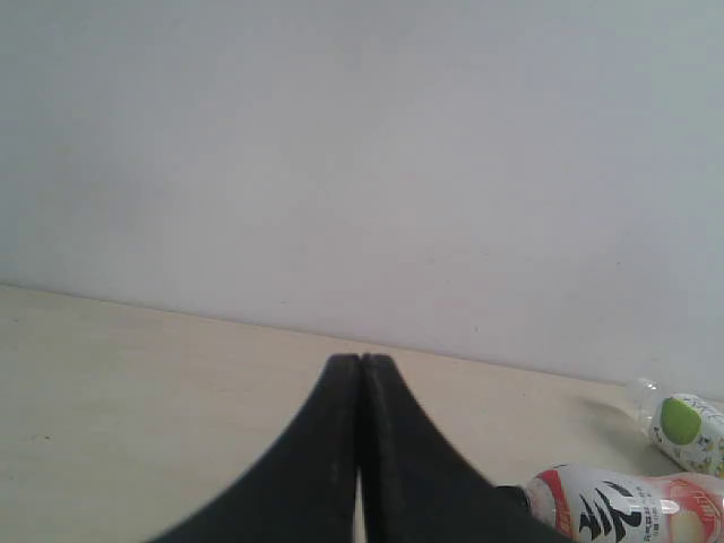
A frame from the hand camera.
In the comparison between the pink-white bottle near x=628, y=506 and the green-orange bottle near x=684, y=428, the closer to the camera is the pink-white bottle.
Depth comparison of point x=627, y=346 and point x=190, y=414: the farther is point x=627, y=346.
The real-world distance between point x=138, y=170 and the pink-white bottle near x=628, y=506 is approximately 57.8 cm.
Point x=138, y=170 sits 64.8 cm from the camera.
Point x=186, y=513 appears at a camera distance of 40.6 cm.
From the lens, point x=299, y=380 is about 60.5 cm away.
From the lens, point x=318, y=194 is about 65.7 cm away.
